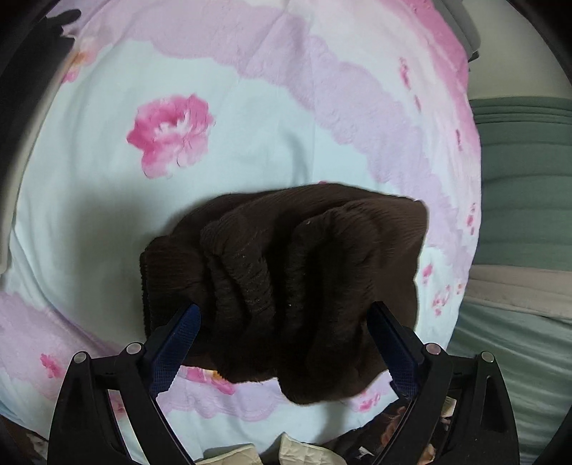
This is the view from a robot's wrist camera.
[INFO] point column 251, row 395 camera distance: 22.5 cm
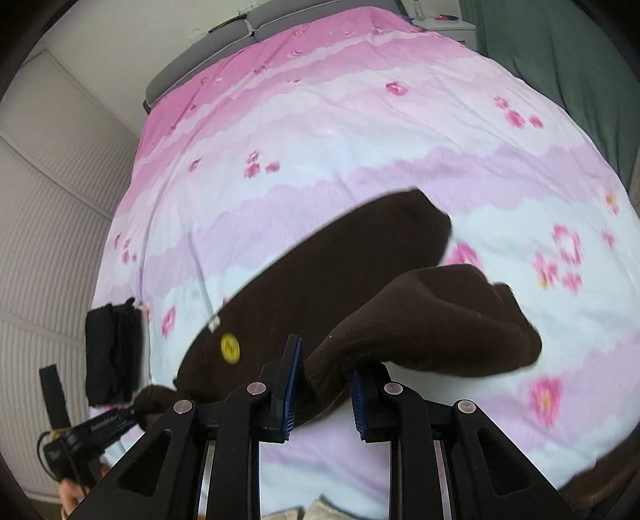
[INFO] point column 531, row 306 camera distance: 25.5 cm
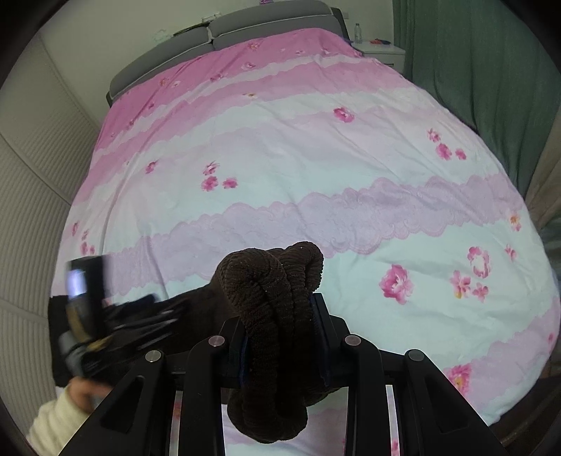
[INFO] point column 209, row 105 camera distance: 65.6 cm
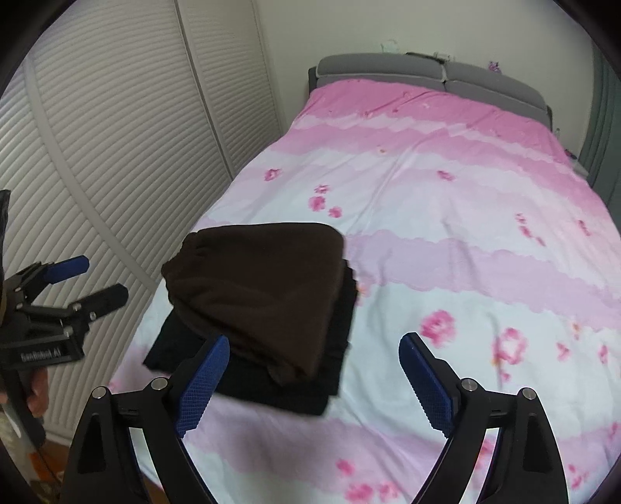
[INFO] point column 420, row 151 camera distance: 67.7 cm
